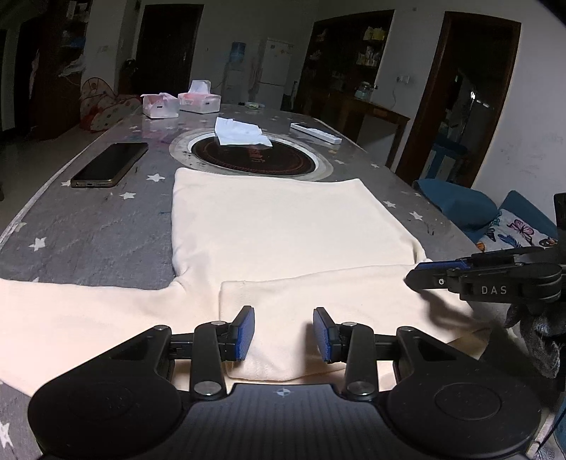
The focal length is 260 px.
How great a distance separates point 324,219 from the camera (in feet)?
1.002

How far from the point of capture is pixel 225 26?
3231mm

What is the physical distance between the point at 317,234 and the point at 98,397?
25.0cm

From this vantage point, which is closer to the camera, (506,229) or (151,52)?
(506,229)

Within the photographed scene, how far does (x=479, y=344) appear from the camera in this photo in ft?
0.608

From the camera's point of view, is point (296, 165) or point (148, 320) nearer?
point (148, 320)

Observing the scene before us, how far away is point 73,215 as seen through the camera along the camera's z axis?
0.221 metres

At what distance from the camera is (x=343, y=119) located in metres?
2.036

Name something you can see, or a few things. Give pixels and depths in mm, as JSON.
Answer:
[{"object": "phone", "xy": [109, 164], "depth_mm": 311}, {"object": "white remote", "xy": [316, 133], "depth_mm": 675}, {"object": "blue sofa", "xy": [495, 212], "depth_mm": 1228}, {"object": "grey star-patterned table", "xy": [88, 233], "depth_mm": 206}, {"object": "round black hotplate", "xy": [253, 155], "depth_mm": 466}, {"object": "cream shirt", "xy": [283, 226], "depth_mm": 273}]

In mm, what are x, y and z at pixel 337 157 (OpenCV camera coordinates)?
(120, -207, 564)

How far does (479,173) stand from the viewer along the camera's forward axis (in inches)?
60.40

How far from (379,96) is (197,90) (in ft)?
8.427

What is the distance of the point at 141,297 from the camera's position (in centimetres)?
15.7

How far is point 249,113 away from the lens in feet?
2.635

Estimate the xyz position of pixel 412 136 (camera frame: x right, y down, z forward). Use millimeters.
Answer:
(1234, -1090, 2159)

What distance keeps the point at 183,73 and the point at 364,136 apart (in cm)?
327.5

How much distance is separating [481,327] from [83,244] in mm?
393

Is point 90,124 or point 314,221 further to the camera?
point 90,124
